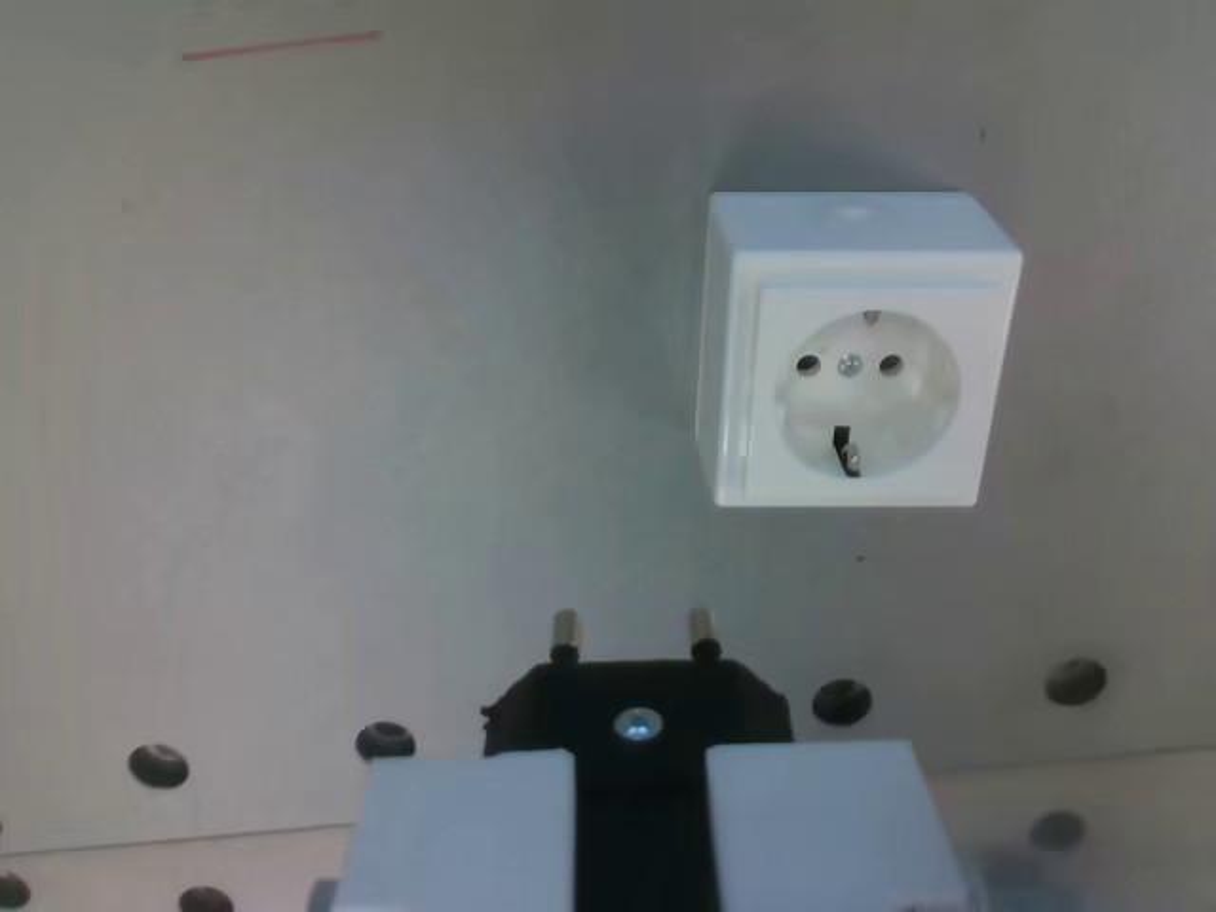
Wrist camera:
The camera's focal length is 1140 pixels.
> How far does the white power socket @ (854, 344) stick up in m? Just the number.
0.053
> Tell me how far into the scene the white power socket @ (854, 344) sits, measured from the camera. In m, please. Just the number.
0.262
